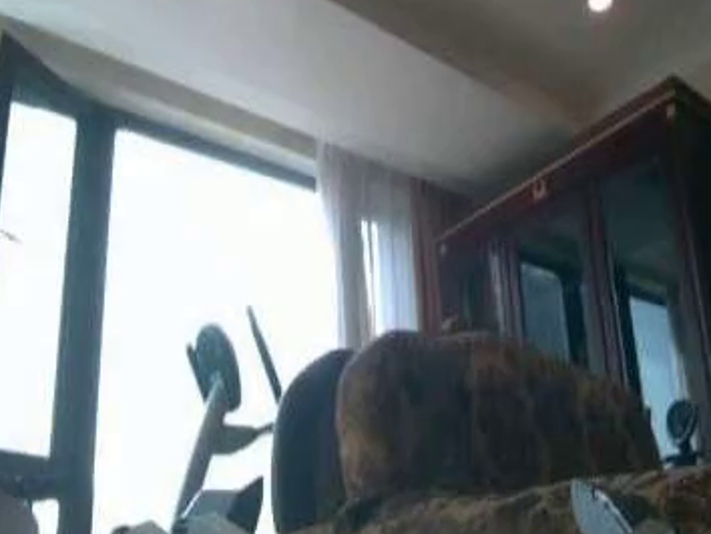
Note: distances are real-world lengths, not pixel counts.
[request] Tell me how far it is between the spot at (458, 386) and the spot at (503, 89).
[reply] 2.12 m.
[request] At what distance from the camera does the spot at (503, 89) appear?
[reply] 3.15 m.
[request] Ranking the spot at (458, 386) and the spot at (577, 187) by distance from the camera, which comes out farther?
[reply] The spot at (577, 187).
